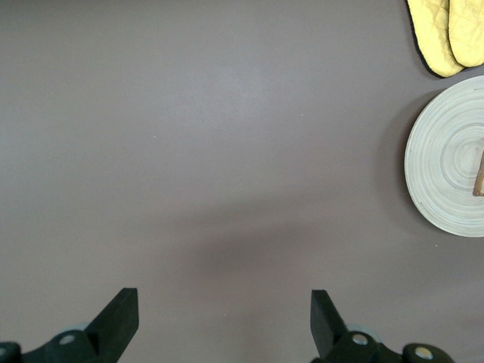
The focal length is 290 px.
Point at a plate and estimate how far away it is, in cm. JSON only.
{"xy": [444, 150], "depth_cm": 55.0}
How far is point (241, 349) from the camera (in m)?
0.619
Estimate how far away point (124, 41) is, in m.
0.524
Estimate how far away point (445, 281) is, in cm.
60.6
